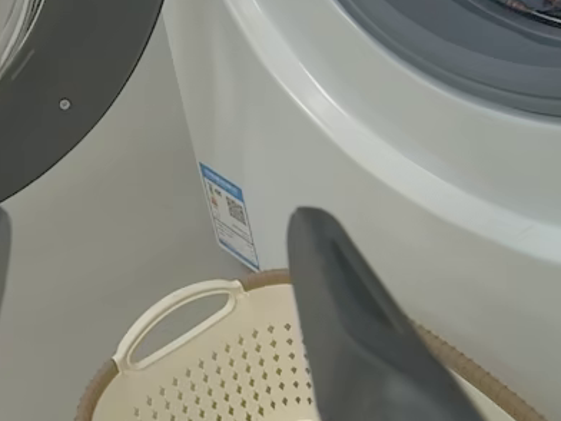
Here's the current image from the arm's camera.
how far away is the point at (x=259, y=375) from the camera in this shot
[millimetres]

557

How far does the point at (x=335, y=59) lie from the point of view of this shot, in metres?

0.455

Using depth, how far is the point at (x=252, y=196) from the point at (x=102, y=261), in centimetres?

21.1

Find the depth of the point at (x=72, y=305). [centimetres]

68.5

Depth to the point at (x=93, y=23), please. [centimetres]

43.2

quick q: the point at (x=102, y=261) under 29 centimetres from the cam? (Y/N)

N.

